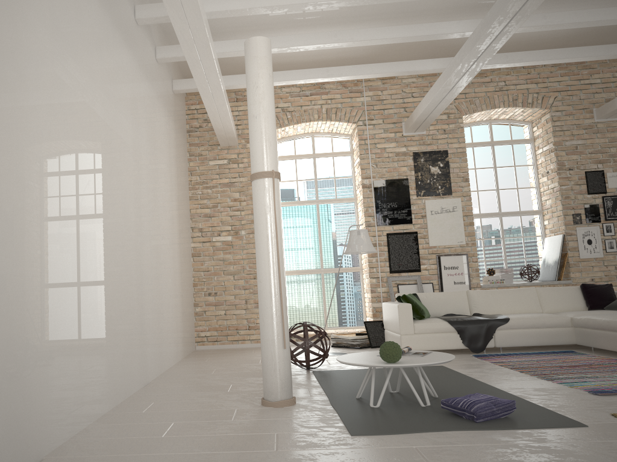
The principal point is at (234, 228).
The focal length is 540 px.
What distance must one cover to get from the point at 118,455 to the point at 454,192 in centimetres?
759

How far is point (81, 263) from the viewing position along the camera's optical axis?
158 inches

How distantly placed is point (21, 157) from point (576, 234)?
8.91 metres

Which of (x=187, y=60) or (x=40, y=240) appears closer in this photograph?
(x=40, y=240)

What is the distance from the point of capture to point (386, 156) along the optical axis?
30.2 ft

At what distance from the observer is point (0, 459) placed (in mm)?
2719

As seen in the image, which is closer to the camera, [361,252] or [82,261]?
[82,261]

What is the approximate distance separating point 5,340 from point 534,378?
453cm

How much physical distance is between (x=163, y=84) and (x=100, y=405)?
487cm

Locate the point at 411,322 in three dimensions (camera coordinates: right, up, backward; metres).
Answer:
(2.24, -1.20, -6.82)

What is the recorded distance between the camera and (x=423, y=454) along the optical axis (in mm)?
2889

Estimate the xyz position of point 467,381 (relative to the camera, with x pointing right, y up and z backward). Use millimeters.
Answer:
(2117, -1394, -4872)

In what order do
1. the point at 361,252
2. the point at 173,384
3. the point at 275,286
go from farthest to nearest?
1. the point at 361,252
2. the point at 173,384
3. the point at 275,286

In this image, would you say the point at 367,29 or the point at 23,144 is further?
the point at 367,29

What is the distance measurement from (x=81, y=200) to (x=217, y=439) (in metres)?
2.01

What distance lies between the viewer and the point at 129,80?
18.9ft

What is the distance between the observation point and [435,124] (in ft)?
30.2

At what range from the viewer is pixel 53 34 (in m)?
3.74

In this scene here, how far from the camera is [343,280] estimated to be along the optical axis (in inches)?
382

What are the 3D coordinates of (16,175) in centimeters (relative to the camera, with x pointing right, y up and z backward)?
(-125, 30, -308)

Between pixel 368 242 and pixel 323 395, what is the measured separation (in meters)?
3.10

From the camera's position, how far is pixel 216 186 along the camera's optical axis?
9.40 meters

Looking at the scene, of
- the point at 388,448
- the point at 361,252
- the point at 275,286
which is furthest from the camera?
the point at 361,252
